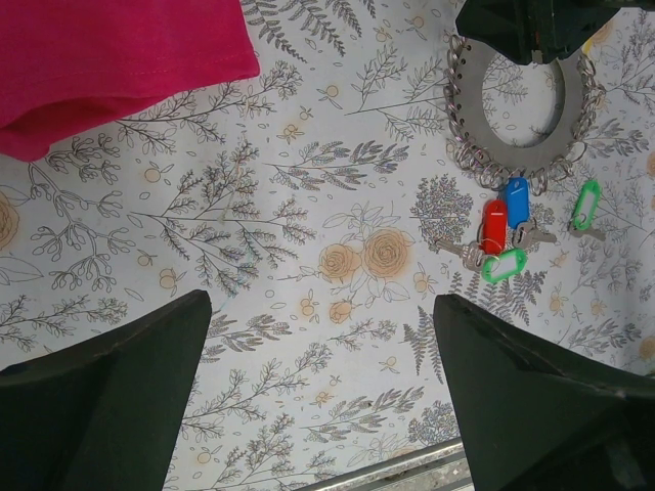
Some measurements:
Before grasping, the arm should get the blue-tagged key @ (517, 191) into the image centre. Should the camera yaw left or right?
right

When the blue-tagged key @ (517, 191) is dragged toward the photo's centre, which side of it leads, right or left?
left

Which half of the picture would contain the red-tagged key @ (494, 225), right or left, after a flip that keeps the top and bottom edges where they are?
left

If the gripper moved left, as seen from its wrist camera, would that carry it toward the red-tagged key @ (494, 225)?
no

